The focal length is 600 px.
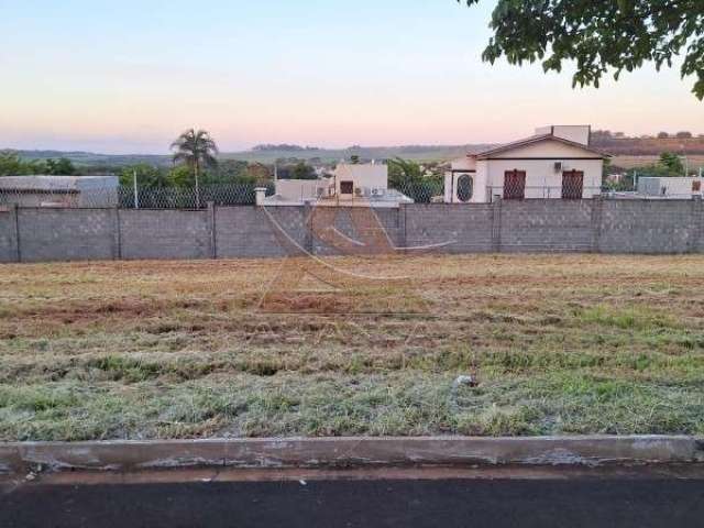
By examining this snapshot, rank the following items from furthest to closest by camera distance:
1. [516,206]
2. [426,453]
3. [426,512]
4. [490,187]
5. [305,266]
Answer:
[490,187] → [516,206] → [305,266] → [426,453] → [426,512]

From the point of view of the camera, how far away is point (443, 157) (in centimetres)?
4516

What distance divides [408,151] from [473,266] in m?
32.1

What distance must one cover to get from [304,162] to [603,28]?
115ft

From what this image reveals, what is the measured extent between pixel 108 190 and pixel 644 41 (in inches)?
672

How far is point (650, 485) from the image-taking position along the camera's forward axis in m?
3.57

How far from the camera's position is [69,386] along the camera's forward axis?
4871 millimetres

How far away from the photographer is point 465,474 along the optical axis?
12.2 feet

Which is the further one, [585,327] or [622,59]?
[585,327]

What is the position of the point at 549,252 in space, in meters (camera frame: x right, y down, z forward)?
(5.34, -0.31, 16.20)

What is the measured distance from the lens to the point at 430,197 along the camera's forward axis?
18078 mm

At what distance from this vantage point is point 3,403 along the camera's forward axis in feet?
14.7

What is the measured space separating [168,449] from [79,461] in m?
0.56

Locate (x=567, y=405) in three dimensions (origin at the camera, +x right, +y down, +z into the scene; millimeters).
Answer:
(1576, 1036, 4395)

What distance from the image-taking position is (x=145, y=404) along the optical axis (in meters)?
4.45

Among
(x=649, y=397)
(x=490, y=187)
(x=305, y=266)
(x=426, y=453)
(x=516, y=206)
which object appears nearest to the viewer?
(x=426, y=453)

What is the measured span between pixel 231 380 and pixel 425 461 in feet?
6.34

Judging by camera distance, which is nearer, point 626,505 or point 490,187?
point 626,505

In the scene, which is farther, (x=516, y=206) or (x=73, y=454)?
(x=516, y=206)

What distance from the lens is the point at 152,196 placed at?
16125 millimetres

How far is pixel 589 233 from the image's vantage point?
53.9 ft

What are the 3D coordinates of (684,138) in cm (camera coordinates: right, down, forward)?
(2548, -964, 4591)

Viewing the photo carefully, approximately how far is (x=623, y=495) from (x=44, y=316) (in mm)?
7053
